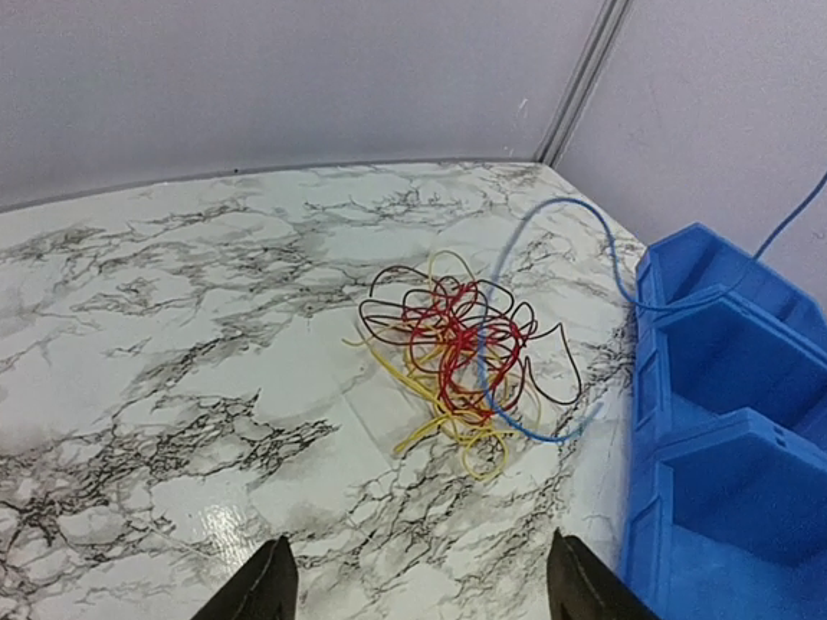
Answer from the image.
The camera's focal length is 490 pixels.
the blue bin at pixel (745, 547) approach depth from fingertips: 132 mm
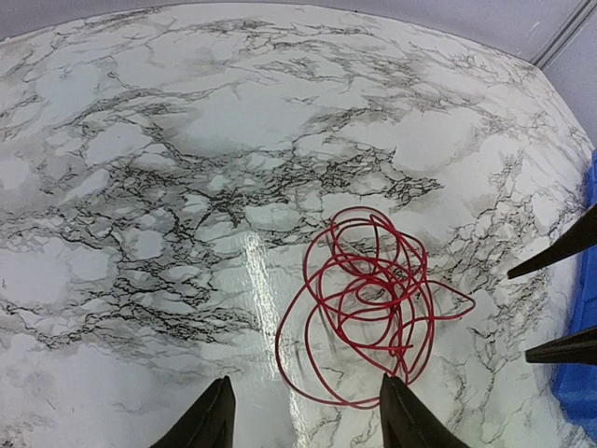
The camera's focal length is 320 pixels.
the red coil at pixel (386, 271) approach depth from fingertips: 130 mm
